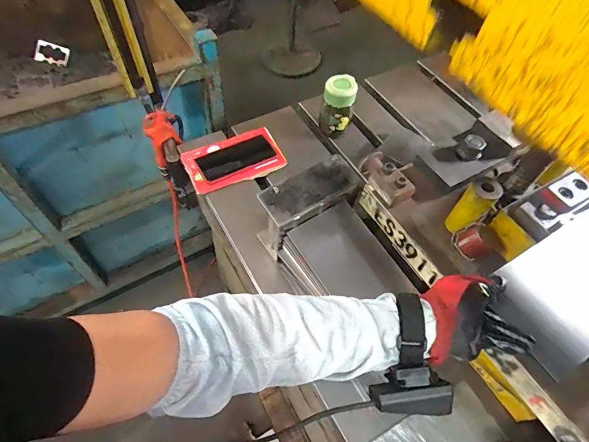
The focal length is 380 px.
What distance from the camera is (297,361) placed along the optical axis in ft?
1.079

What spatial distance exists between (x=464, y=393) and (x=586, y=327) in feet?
0.733

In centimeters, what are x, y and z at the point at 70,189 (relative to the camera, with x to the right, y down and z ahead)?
(-66.8, -9.3, 111.9)

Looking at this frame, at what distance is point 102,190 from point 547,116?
1.229 meters

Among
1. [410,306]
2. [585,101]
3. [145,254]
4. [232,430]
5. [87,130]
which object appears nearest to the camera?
[585,101]

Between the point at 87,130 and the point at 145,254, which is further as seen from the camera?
the point at 145,254

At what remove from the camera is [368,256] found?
24.60 inches

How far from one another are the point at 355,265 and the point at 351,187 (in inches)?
5.11

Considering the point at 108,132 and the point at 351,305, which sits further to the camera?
the point at 108,132

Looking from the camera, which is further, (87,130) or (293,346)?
(87,130)

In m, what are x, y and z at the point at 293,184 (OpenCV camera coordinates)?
(-0.002, -0.059, 0.614)

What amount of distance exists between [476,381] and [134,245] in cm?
130.2

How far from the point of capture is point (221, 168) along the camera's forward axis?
0.812 m

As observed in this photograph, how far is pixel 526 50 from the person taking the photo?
0.196 metres

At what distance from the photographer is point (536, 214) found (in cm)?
50.0

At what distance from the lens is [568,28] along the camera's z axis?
0.577 feet

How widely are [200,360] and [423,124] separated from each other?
81.4 centimetres

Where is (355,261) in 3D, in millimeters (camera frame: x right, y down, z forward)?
(101, 68, 627)

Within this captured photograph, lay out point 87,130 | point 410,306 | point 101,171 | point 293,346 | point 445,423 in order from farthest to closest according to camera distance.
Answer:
point 101,171 > point 87,130 > point 445,423 > point 410,306 > point 293,346

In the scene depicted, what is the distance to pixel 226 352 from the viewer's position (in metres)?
0.319

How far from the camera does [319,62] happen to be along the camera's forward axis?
2.745 meters

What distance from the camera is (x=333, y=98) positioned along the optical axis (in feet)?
2.595

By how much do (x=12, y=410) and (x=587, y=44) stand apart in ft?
1.361
